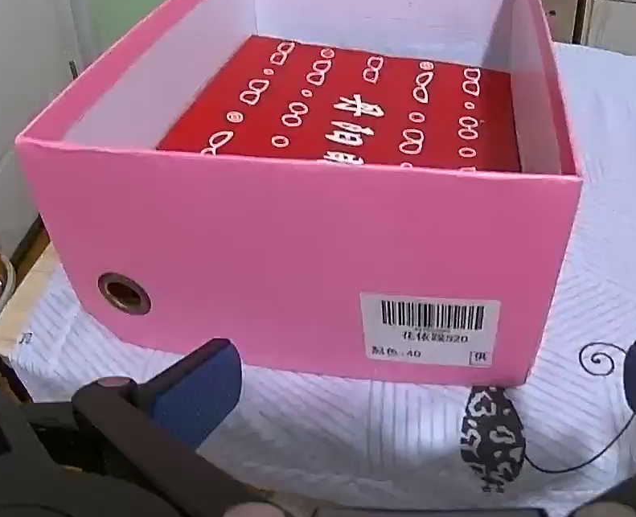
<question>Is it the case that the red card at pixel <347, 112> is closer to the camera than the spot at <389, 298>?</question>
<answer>No.</answer>
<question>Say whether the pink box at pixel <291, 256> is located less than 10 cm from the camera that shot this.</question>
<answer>No.</answer>
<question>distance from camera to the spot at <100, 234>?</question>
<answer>~0.248 m.</answer>
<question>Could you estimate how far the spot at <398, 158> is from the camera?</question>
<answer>~0.352 m.</answer>
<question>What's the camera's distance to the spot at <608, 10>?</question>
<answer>~1.016 m.</answer>
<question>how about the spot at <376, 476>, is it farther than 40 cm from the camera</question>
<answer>No.</answer>
